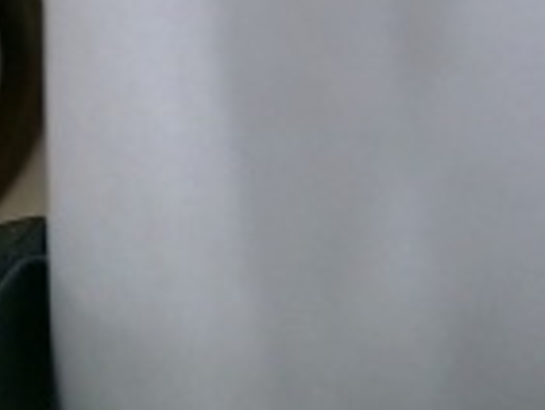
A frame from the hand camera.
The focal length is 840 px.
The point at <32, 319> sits 7.8 cm from the camera.
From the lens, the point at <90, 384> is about 6.6 cm away.
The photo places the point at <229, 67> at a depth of 5.2 cm.
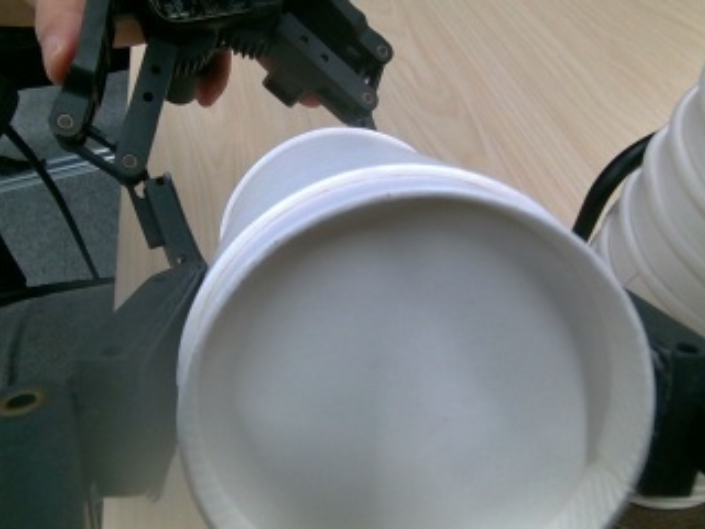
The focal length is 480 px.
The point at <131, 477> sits 6.5 cm from the camera.
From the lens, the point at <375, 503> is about 7.5 cm away.
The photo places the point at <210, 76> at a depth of 19.5 cm.
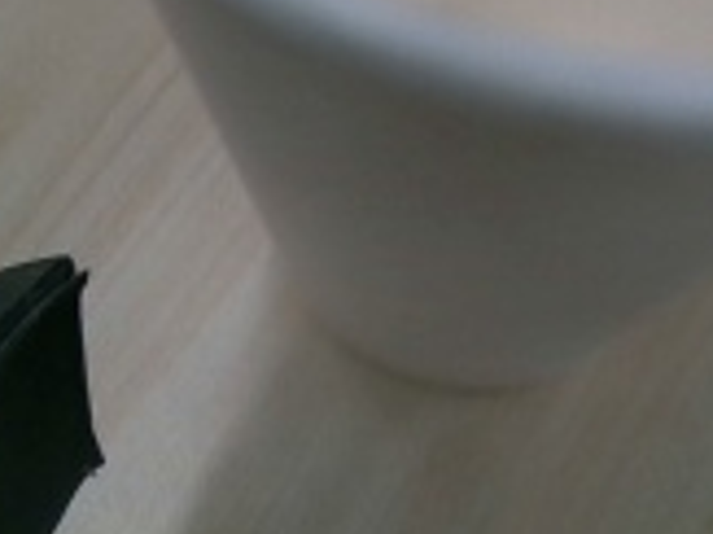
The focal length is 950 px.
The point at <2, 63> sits 17.2 cm from the camera.
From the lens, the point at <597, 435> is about 15.1 cm away.
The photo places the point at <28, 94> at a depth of 17.0 cm.
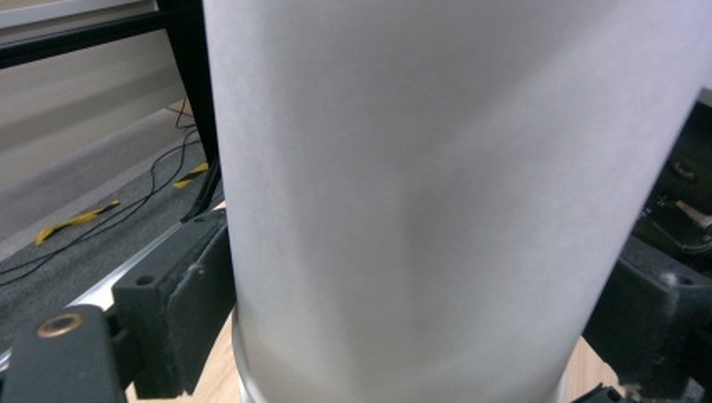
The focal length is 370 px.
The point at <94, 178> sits 158.9 cm from the camera.
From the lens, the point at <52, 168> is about 156.7 cm away.
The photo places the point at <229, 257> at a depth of 8.4 cm.
